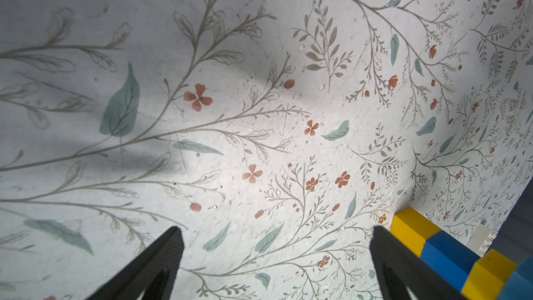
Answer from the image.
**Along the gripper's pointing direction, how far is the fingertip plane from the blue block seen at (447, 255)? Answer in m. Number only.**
0.058

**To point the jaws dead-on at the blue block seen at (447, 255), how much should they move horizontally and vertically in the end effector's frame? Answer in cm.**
right 17.6, down 11.2

